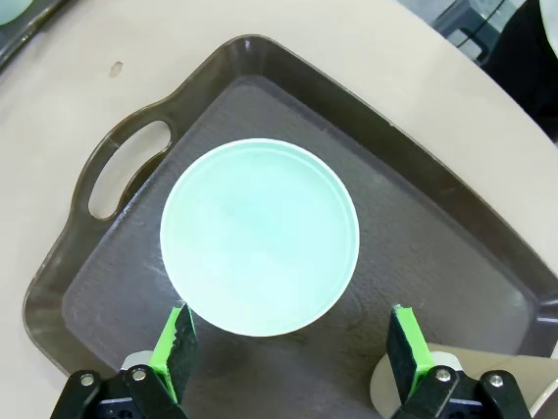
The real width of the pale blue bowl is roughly 11.2 centimeters.
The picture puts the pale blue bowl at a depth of 20.6 centimeters.
